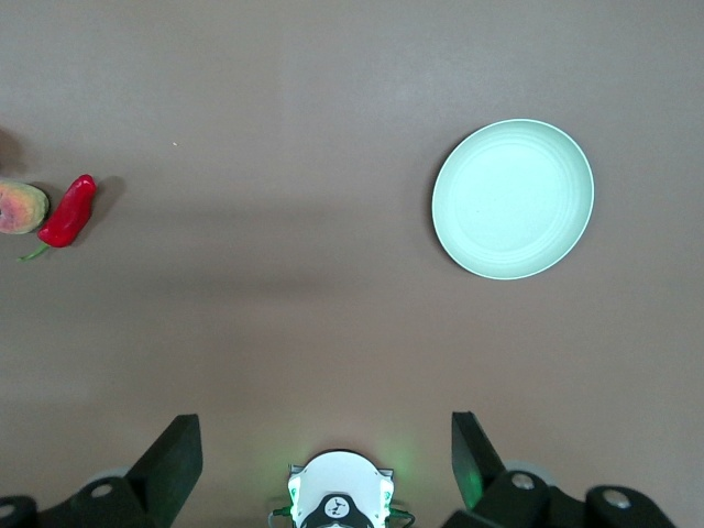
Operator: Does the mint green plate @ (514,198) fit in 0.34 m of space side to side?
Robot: yes
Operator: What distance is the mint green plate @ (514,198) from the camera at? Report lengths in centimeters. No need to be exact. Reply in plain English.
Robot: Looking through the camera, the mint green plate @ (514,198) is about 61 cm away.
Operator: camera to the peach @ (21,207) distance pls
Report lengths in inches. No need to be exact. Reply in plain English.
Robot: The peach @ (21,207) has a depth from the camera of 23 in.
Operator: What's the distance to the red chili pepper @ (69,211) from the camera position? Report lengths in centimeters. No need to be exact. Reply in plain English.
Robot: The range from the camera to the red chili pepper @ (69,211) is 60 cm.
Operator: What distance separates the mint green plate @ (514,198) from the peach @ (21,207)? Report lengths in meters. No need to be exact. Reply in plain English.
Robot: The direct distance between the mint green plate @ (514,198) and the peach @ (21,207) works out to 0.69 m.
